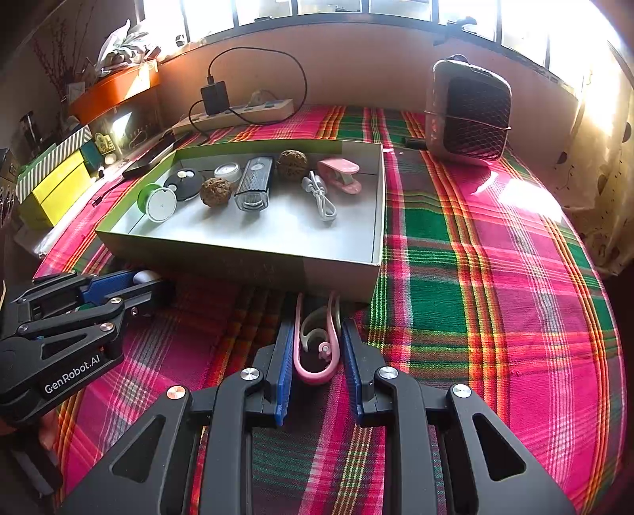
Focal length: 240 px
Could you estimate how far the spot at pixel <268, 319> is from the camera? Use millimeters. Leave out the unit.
137
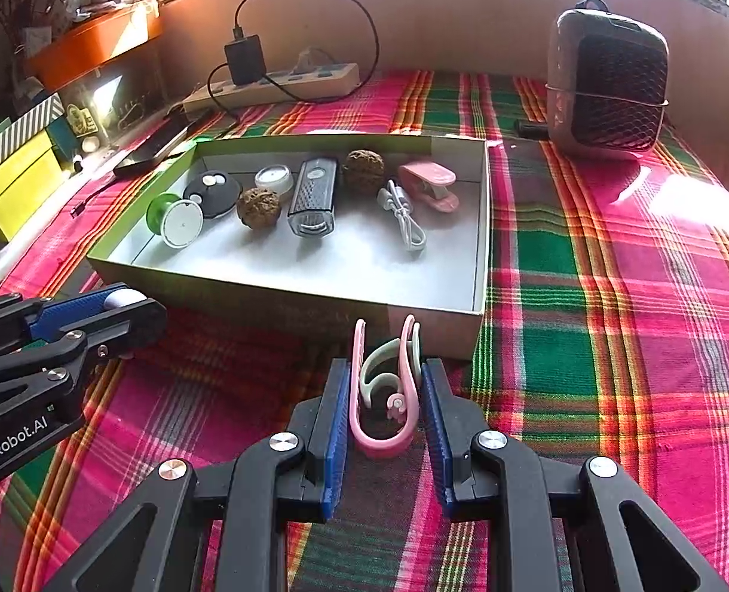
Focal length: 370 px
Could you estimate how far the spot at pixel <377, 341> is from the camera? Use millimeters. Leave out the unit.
164
